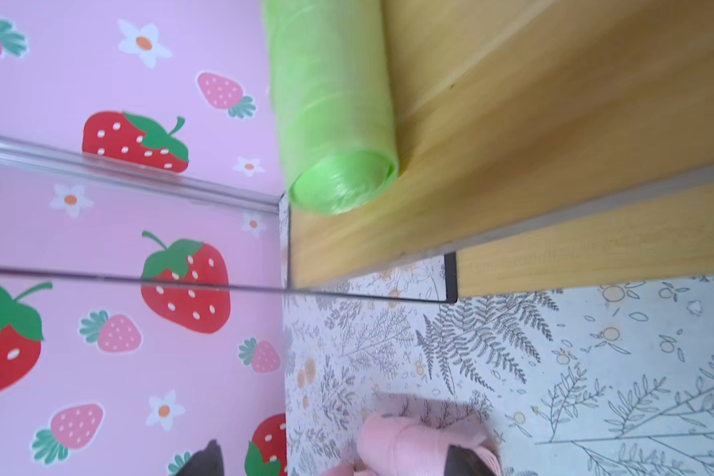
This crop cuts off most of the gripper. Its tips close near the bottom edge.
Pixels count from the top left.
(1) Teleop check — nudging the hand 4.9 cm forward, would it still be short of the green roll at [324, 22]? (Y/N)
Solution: Y.
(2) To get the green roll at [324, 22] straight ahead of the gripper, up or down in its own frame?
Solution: Up.
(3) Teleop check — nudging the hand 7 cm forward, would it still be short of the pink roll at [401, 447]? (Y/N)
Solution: Y.
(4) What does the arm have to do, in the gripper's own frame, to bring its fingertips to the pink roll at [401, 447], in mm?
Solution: 63 mm to the right; 173 mm down; 146 mm forward.
